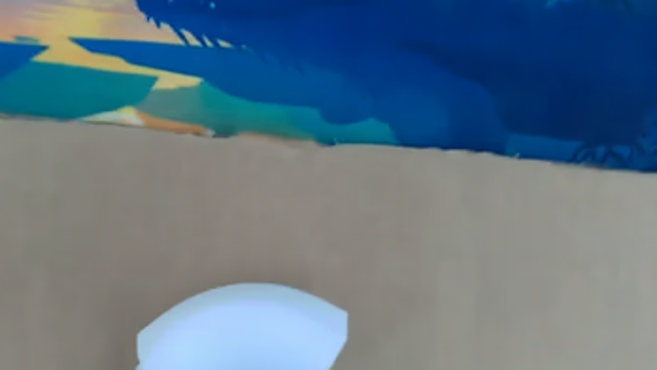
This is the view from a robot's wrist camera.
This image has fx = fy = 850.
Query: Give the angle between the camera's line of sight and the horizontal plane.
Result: 81 degrees
